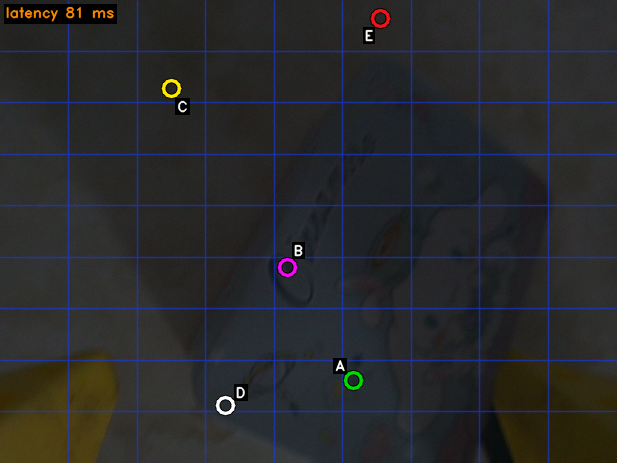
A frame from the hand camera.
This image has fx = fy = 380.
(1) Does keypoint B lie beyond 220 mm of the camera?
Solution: No.
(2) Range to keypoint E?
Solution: Roughly 276 mm.
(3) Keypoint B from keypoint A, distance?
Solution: Roughly 52 mm.
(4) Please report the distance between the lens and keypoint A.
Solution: Roughly 149 mm.
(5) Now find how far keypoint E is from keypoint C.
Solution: Roughly 163 mm.
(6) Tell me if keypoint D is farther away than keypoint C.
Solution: No.
